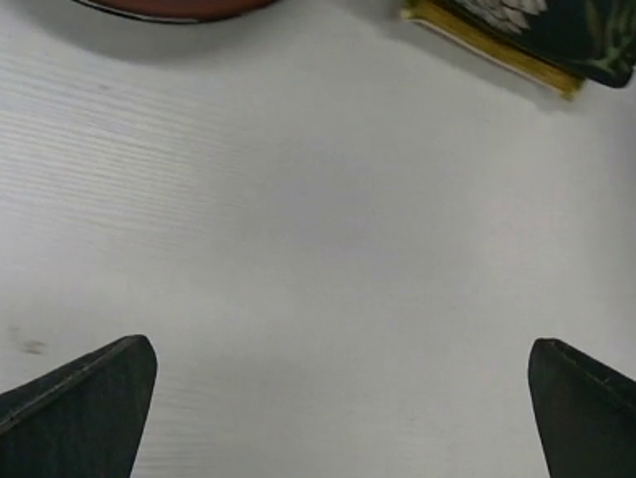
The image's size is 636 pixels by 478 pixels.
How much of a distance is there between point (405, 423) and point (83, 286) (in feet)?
0.645

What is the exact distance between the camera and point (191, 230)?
33.6cm

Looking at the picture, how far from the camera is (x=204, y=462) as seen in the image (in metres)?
0.336

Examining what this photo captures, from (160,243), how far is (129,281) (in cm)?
2.4

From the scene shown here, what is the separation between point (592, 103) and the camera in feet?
1.397

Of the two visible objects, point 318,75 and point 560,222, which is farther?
point 560,222

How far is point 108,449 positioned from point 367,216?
26.0 cm

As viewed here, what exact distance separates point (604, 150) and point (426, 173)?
14.2 centimetres

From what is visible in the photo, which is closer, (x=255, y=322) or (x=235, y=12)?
(x=235, y=12)

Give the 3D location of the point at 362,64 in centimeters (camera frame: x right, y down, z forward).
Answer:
(2.6, -9.9, 36.9)

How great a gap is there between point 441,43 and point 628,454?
332 mm

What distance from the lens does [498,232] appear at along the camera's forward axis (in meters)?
0.399

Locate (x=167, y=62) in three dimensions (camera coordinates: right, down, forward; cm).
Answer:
(-7.5, -8.8, 33.3)

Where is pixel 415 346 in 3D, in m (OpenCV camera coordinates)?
(0.059, 0.065, 0.379)

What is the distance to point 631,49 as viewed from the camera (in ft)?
1.243

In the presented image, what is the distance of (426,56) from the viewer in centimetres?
38.3

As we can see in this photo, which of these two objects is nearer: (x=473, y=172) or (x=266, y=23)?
(x=266, y=23)

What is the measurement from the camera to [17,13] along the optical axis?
1.018 ft

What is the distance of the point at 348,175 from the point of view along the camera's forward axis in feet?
1.199

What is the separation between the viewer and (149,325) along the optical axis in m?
0.328

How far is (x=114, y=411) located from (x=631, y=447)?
96mm

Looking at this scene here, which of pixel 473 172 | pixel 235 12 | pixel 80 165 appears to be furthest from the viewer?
pixel 473 172

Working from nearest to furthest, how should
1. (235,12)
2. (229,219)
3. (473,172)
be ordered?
(235,12) → (229,219) → (473,172)
